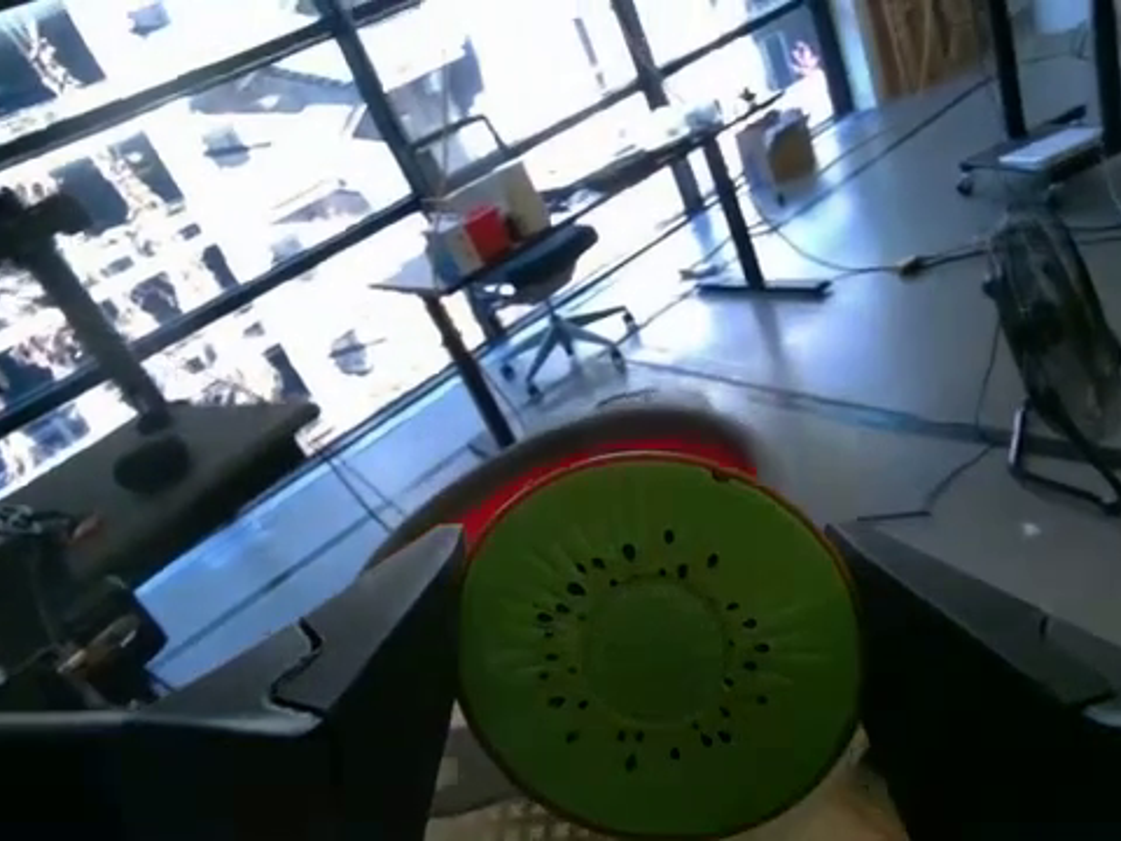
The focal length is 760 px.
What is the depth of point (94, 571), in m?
0.779
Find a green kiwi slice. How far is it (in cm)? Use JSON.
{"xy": [657, 636], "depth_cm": 8.9}
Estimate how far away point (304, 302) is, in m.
3.449
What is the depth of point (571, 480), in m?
0.090
